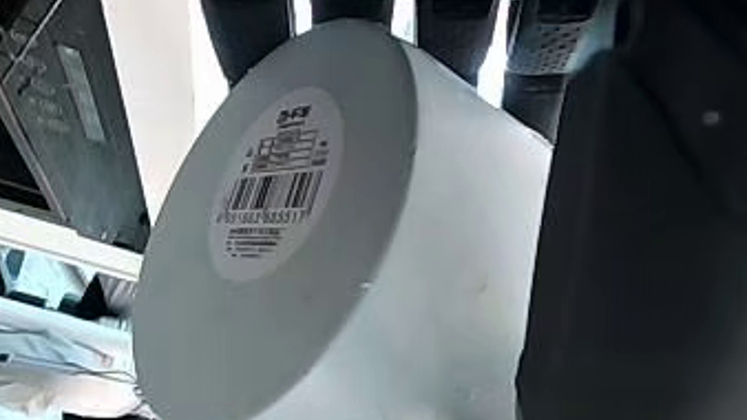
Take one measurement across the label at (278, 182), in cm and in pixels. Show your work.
Actual span ≈ 3.2 cm
Edges: (235, 280), (321, 88)
Apparent span = √((321 − 235)² + (280 − 88)²) = 210 px
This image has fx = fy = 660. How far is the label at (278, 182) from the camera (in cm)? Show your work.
Depth = focal length × actual span ÷ apparent span = 660 × 3.2 ÷ 210 = 10.1 cm
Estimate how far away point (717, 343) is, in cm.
5.0
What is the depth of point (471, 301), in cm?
8.7
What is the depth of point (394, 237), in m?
0.080
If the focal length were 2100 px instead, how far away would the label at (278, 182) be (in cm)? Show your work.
Depth = focal length × actual span ÷ apparent span = 2100 × 3.2 ÷ 210 = 32.0 cm
